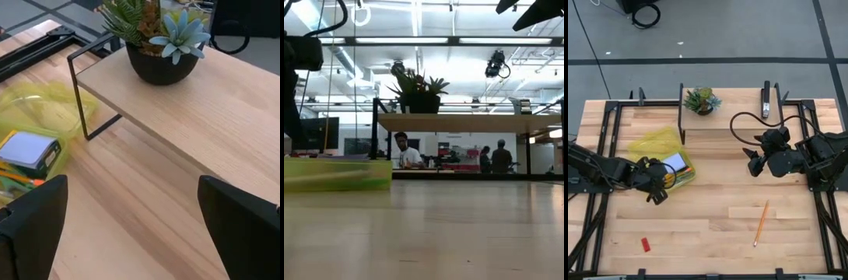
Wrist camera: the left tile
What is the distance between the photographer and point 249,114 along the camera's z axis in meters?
0.326

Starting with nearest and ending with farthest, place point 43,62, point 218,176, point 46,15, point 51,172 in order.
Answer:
point 218,176 < point 51,172 < point 43,62 < point 46,15

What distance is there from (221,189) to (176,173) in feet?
1.157

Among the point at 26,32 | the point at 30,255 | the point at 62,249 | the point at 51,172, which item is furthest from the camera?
the point at 26,32

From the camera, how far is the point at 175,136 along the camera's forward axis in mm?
302

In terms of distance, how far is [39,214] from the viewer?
0.071 m

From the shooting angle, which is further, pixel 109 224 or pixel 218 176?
pixel 109 224

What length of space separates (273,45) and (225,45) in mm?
399

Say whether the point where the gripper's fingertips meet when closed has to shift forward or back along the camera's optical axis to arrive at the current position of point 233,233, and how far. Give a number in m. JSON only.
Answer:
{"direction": "back", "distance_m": 0.024}

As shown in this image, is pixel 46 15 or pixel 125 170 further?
pixel 46 15

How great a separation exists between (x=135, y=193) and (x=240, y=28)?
2.298 meters

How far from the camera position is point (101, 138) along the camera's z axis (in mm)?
489

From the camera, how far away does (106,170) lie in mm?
443

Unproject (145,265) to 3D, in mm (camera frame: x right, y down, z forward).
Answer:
(6, 171, 345)

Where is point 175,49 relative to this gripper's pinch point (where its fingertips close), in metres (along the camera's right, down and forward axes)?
(0.040, -0.118, 0.171)

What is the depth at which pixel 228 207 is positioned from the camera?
8.8cm

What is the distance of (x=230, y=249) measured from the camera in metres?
0.088

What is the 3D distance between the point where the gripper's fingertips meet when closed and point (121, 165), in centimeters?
34.4

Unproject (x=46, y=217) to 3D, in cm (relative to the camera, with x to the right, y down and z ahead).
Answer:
(-3.0, 2.5, 7.7)

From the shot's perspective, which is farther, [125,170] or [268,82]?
[125,170]

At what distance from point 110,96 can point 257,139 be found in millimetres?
187

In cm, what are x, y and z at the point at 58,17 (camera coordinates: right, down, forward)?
(-90.4, -136.2, 272.6)

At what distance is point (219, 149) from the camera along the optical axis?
290 millimetres

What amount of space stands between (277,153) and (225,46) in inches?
86.34

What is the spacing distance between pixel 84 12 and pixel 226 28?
1.537 metres

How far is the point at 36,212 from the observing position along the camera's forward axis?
6.9 centimetres

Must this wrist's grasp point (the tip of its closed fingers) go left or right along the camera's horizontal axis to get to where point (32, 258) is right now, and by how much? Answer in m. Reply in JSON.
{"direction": "left", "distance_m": 0.028}
